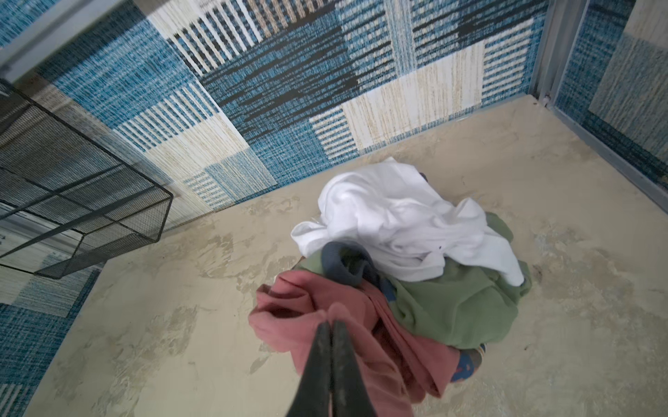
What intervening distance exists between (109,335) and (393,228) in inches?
26.05

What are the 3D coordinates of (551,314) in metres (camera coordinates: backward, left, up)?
(-0.253, -0.239, -0.110)

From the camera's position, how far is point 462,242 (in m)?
0.212

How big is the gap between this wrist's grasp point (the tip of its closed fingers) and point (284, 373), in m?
0.293

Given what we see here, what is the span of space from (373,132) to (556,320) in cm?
39.1

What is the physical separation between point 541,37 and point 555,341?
0.431m

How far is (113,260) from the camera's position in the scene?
2.227 ft

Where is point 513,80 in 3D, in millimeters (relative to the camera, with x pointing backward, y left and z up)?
(-437, -340, 219)

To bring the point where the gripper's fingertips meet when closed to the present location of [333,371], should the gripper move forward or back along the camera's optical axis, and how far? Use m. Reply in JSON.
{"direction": "back", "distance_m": 0.024}

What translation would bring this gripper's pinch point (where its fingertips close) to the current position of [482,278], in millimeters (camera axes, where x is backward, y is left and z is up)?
(-110, -134, -9)

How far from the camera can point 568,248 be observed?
27.8 cm

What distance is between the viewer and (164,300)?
50.1 centimetres

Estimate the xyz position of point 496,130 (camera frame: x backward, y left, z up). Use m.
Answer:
(-0.407, -0.289, 0.122)

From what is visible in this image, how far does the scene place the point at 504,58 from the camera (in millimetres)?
410

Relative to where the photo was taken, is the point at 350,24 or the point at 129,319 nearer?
the point at 350,24

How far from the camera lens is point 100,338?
0.517 meters

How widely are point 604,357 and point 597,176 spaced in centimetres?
21.2

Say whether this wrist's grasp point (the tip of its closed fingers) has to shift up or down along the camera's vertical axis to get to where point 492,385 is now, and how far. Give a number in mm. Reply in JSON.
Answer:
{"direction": "down", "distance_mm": 122}

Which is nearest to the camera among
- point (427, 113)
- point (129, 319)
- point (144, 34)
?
point (144, 34)

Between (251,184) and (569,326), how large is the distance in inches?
22.75

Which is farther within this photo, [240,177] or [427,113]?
[240,177]

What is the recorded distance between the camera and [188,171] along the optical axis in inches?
21.26

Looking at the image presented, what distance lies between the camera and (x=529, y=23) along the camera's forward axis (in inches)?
14.71

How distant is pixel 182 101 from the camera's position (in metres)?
0.430

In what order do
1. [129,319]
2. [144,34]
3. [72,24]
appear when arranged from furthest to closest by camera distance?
[129,319], [144,34], [72,24]

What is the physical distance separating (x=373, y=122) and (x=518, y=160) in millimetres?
255

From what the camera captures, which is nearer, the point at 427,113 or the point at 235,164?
the point at 427,113
